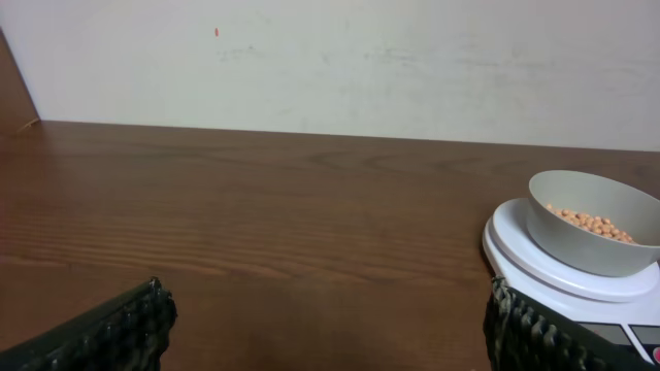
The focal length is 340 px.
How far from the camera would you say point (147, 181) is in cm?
42.2

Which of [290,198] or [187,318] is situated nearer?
[187,318]

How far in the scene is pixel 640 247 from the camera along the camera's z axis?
259mm

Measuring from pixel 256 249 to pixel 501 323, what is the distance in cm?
27.0

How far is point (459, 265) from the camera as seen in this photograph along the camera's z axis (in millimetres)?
327

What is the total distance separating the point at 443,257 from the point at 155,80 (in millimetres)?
552

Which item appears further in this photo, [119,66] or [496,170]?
[119,66]

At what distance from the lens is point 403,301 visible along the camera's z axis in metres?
0.287

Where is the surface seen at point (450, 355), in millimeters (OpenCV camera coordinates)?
(88, 127, 249)

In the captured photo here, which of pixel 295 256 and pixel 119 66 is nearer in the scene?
pixel 295 256

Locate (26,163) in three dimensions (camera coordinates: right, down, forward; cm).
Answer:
(-41.0, -3.0, 44.3)

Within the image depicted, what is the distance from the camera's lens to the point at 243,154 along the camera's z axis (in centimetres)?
49.5

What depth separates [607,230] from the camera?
0.314 metres

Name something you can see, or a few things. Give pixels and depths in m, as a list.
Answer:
- bowl [578,242]: 0.276 m

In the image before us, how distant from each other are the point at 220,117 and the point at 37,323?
0.430m

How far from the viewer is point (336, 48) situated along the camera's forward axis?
0.548 m

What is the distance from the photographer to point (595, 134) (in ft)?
2.045

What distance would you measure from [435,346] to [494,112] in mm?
481
